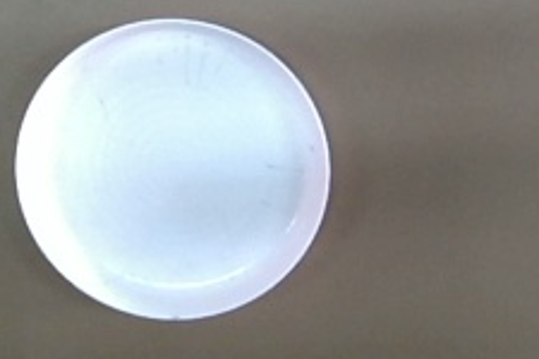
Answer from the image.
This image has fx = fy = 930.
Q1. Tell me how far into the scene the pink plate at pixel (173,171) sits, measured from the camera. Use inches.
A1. Somewhere near 22.1 inches.

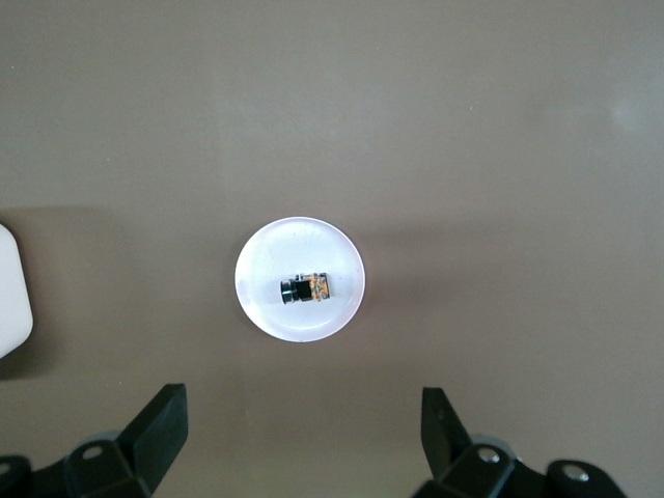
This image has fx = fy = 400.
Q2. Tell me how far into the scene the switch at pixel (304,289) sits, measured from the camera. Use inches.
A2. Somewhere near 22.1 inches.

